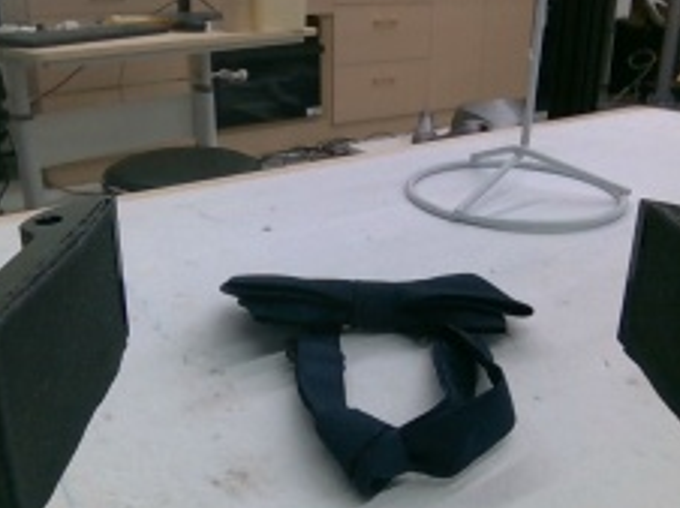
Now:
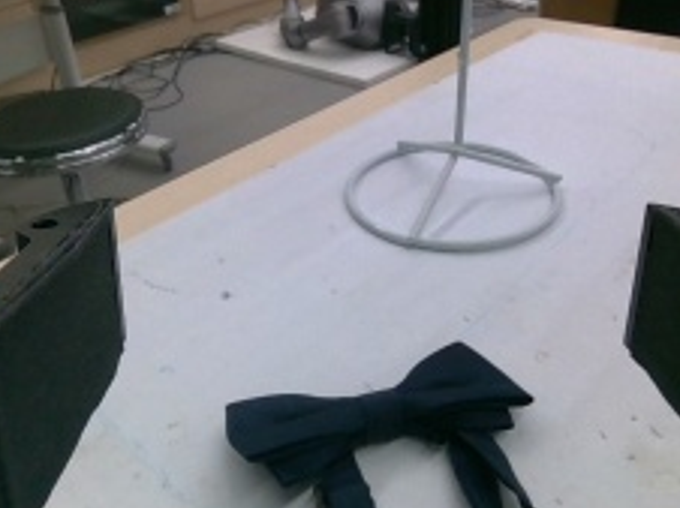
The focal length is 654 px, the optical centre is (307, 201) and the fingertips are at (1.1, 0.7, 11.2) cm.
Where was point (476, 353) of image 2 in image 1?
[486, 281]
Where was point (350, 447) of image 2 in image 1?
[335, 321]
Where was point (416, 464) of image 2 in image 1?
[400, 352]
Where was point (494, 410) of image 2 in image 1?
[488, 313]
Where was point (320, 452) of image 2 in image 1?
[300, 307]
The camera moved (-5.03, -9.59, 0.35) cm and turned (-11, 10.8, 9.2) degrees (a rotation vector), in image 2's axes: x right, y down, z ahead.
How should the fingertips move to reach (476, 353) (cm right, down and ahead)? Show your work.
Same point in image 1: (486, 281)
Lens distortion: small
Without the rotation = (486, 281) rotated by (11, -10.8, -9.2) degrees = (359, 136)
Parallax in y = 136 - 353 = -217 px
Pixels from centre = 136 - 201 = -65 px
Depth = (focal length * move down - pixels from centre * move ahead) / parallax = (654 * (-9.59) - (-65) * 0.35) / (-217) = (-6271.86 - (-22.75)) / (-217) = -6249.11 / (-217) = 28.8 cm
Right of the camera = (x - centre x) * depth / focal length = (476 - 307) * 28.8 / 654 = 7.4 cm
Down from the camera = (y - centre y) * depth / focal length = (353 - 201) * 28.8 / 654 = 6.7 cm
Offset = (right, down, depth) - fingertips = (7.4, 6.7, 28.8) - (1.1, 0.7, 11.2) = (6.3, 6.0, 17.6) cm
If I closed now, would that point be between the fingertips? no
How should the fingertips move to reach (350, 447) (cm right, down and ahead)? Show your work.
Same point in image 1: (335, 321)
Lens distortion: small
Without the rotation = (335, 321) rotated by (11, -10.8, -9.2) degrees = (220, 199)
Parallax in y = 199 - 447 = -248 px
Pixels from centre = 199 - 201 = -2 px
Depth = (focal length * move down - pixels from centre * move ahead) / parallax = (654 * (-9.59) - (-2) * 0.35) / (-248) = (-6271.86 - (-0.7)) / (-248) = -6271.16 / (-248) = 25.3 cm
Right of the camera = (x - centre x) * depth / focal length = (350 - 307) * 25.3 / 654 = 1.7 cm
Down from the camera = (y - centre y) * depth / focal length = (447 - 201) * 25.3 / 654 = 9.5 cm
Offset = (right, down, depth) - fingertips = (1.7, 9.5, 25.3) - (1.1, 0.7, 11.2) = (0.6, 8.8, 14.1) cm
If I closed now, would that point be between the fingertips? no
